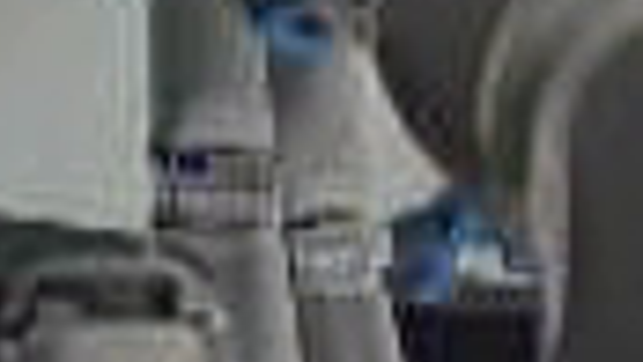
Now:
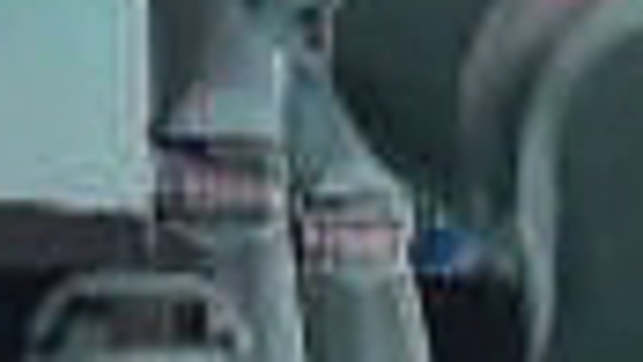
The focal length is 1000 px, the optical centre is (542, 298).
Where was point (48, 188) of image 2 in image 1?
[44, 202]
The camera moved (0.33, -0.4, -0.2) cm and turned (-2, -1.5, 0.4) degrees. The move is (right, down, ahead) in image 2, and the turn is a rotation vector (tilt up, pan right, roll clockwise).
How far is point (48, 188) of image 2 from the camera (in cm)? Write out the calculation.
Same point in image 1: (44, 202)
Lens distortion: too large to triangulate
Estimated depth ≈ 22.1 cm
